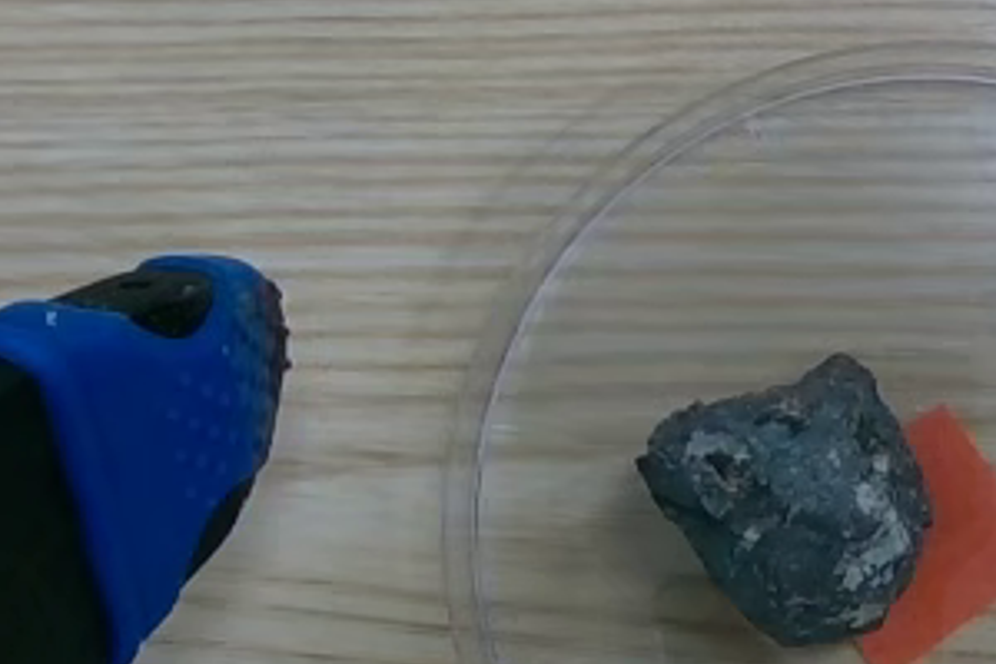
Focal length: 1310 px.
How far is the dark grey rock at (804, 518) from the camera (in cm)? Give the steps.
Actual size: about 2.4 cm
Edges: (744, 397), (861, 632)
Size in pixels = sqrt((861 - 744)^2 + (632 - 397)^2) = 263 px
Distance from the camera = focal length * actual size / size in pixels = 1310 * 2.4 / 263 = 12.0 cm
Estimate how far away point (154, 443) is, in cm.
10.0
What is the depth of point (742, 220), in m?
0.133
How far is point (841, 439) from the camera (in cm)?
11.8
